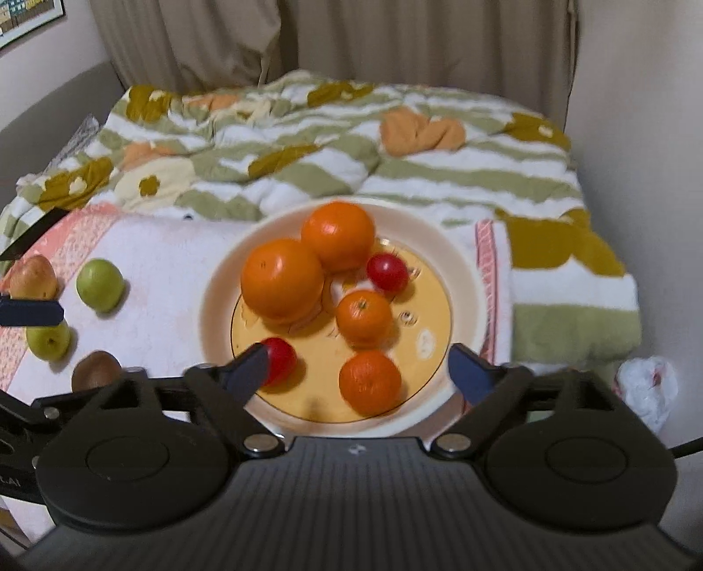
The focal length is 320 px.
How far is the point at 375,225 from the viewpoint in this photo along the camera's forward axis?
24.9cm

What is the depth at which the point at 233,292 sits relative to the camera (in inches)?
9.63

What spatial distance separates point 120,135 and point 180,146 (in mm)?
373

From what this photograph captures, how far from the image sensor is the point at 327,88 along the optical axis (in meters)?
1.029

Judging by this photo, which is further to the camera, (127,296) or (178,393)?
(127,296)

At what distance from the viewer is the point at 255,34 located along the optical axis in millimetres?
979

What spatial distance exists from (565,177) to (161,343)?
773 millimetres

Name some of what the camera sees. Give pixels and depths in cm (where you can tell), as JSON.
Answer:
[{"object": "cream plate", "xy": [219, 290], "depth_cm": 23.3}, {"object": "small mandarin", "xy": [363, 316], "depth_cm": 20.0}, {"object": "white bag", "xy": [645, 387]}]

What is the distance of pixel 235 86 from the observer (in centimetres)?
121.3

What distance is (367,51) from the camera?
1103mm

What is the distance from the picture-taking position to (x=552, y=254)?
368mm

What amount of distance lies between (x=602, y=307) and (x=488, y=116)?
2.226ft

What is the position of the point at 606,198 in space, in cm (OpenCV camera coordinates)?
(68.4, -19.6, 68.5)

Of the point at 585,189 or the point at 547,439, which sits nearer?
the point at 547,439

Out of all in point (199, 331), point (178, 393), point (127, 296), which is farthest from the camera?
point (127, 296)

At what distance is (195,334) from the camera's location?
197mm

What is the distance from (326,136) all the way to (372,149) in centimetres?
16.1

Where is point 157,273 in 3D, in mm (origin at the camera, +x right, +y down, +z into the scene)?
(-198, 4, 286)
